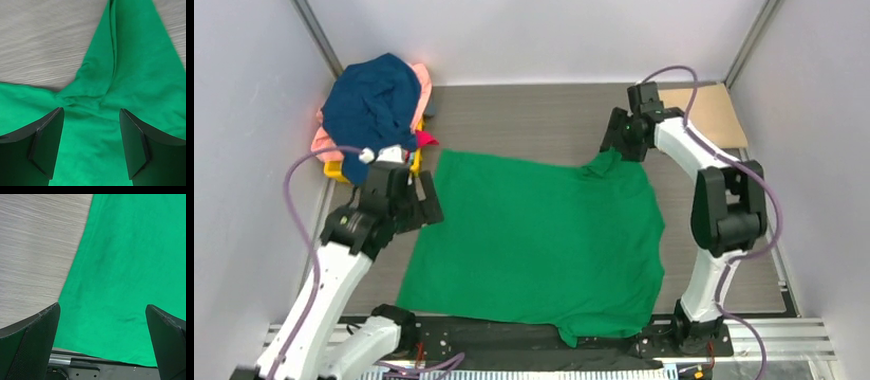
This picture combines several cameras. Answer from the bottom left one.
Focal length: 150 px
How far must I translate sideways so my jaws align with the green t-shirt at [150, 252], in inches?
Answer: Estimate: 3.8 inches to the right.
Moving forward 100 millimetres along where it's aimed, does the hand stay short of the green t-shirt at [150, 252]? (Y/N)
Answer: Y
